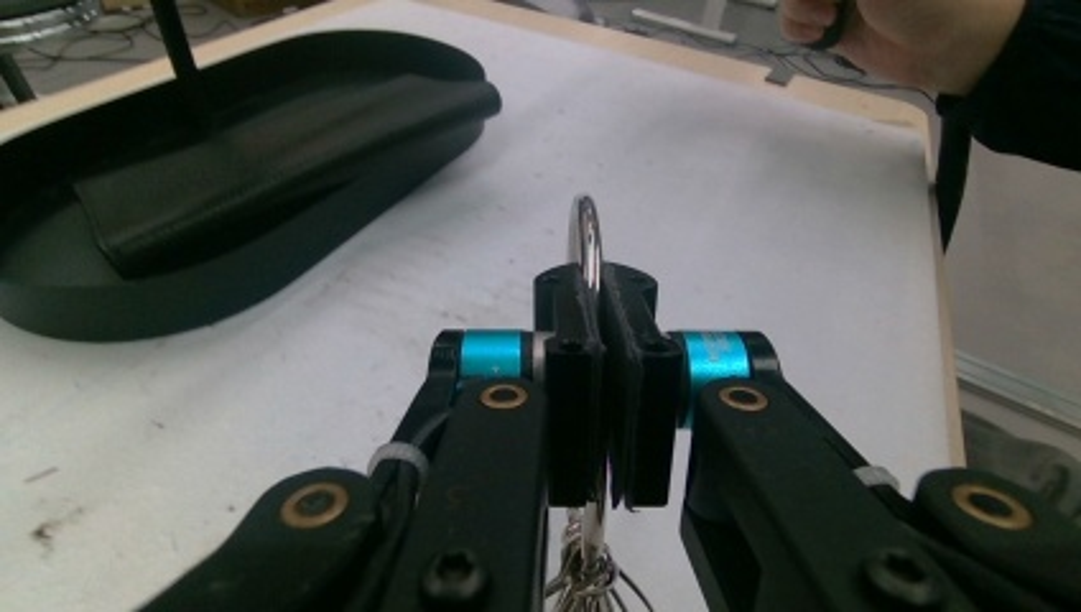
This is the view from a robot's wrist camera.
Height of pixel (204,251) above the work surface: 1 inch
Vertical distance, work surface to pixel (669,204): 0 inches
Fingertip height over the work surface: 4 inches
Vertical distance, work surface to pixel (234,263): 1 inch
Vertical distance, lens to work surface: 7 inches
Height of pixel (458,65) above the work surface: 1 inch
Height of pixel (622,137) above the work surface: 0 inches
